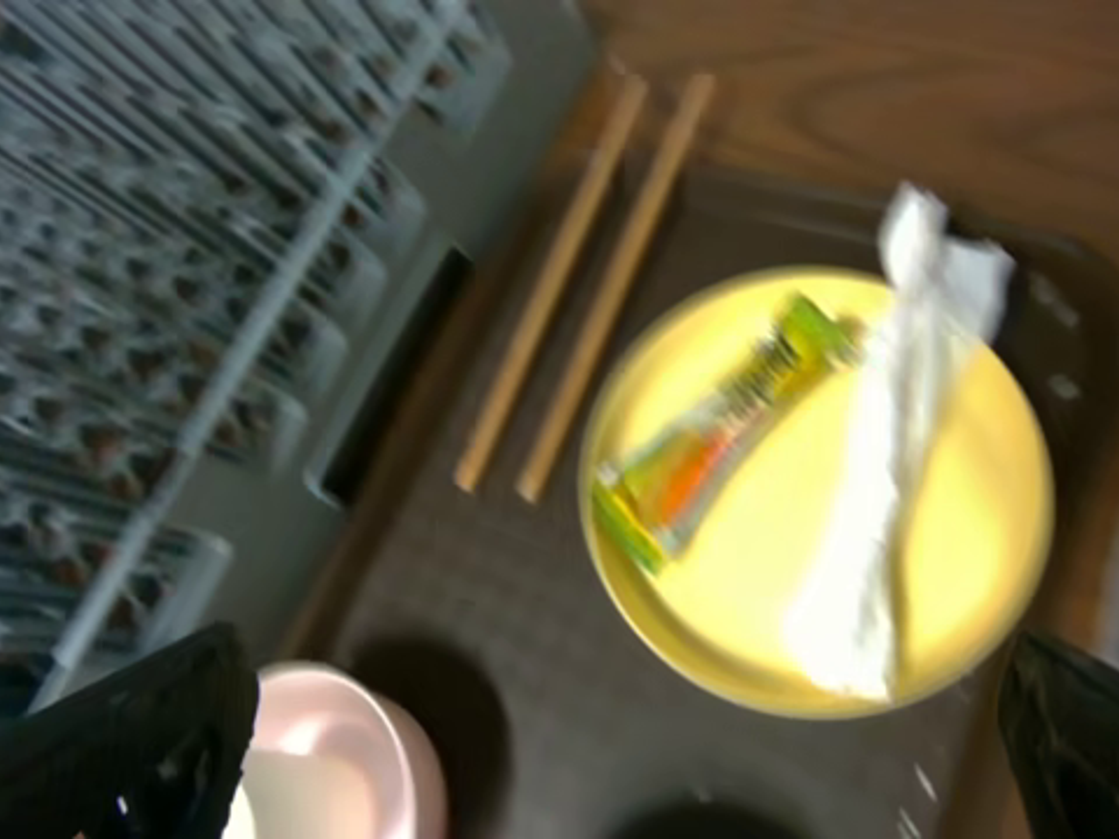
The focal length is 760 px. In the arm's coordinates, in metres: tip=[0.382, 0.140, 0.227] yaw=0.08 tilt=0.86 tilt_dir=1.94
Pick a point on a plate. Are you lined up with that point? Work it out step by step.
Plate: at (705, 609)
Where the gripper would land if it went straight down: (793, 713)
Error right in the picture ~ -0.035 m
Error up in the picture ~ 0.041 m
Picture right, in the arm's axes = (cos(yaw), sin(yaw)) = (cos(0.08), sin(0.08)) = (0.997, 0.080)
Picture up, in the arm's axes = (-sin(yaw), cos(yaw)) = (-0.080, 0.997)
Move = error right * picture right + error up * picture up = -0.035 * (0.997, 0.080) + 0.041 * (-0.080, 0.997) = (-0.038, 0.038) m
Goal = tip + move = (0.382, 0.140) + (-0.038, 0.038) = (0.344, 0.178) m
Distance to move = sqrt((-0.038)**2 + 0.038**2) = 0.054 m
Lined up (within 0.02 m)? 0.054 >= 0.02, so no
